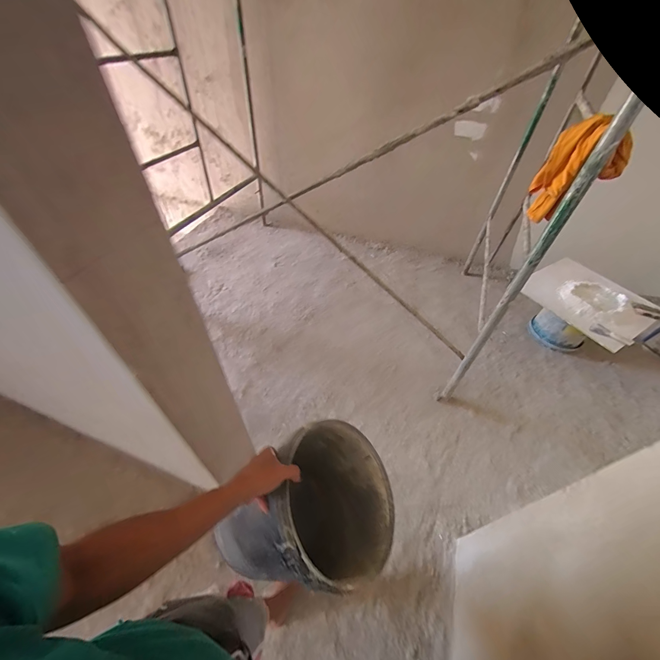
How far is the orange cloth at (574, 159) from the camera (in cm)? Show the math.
Opposite edges: (528, 195), (630, 132)
Actual size ≈ 34.0 cm
Size in the image = √((630 - 528)² + (195 - 132)²) = 120 px
Focal length ≈ 300 px
Distance = focal length · actual size / size in the image = 300 · 34.0 / 120 = 85.0 cm
